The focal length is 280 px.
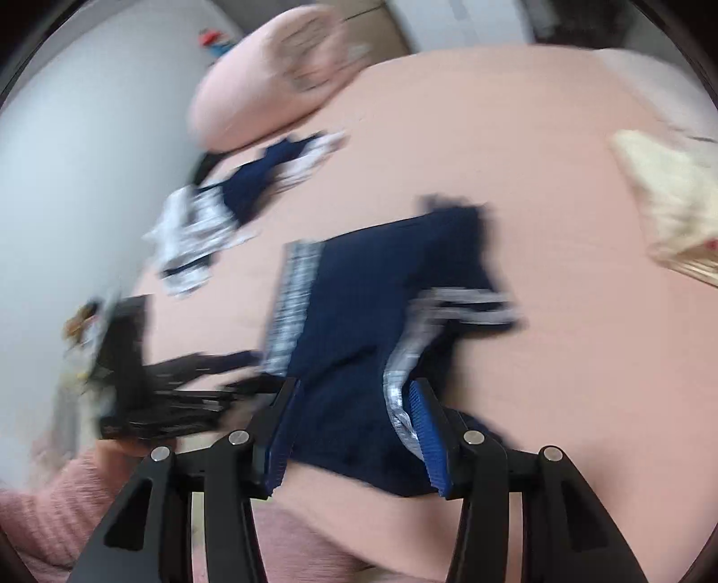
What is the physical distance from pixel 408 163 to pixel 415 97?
322 mm

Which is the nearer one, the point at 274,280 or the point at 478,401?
the point at 478,401

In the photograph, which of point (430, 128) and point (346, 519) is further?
point (430, 128)

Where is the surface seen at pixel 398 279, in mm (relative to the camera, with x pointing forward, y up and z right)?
(299, 30, 44)

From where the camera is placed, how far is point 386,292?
0.299 m

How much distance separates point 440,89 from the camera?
0.510m

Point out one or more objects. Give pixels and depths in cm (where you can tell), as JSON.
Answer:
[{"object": "pink sleeve", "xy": [54, 506]}, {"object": "folded shorts", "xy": [359, 314], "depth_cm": 30.4}, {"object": "pink pillow", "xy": [278, 76], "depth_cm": 63.2}]

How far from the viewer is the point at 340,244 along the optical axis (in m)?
0.371

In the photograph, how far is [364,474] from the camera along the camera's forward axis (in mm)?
218

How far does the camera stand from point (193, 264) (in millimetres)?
538

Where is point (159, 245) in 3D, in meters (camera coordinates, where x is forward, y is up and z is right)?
(0.534, 0.148, -0.480)

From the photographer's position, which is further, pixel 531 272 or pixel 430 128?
pixel 430 128

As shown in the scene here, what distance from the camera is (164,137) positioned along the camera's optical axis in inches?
60.53

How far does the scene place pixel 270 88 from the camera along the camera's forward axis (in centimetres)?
63.7

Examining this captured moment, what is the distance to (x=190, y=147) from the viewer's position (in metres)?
1.758

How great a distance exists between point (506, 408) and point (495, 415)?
0.037 ft

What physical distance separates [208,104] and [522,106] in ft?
3.371

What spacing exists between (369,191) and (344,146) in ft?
0.700
